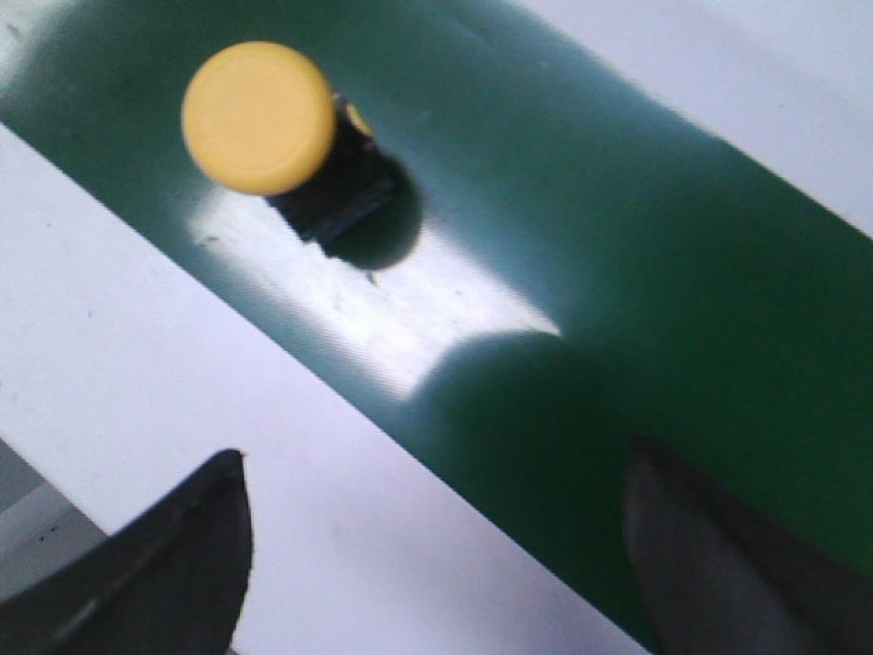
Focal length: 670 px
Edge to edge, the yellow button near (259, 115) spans 2.9cm.
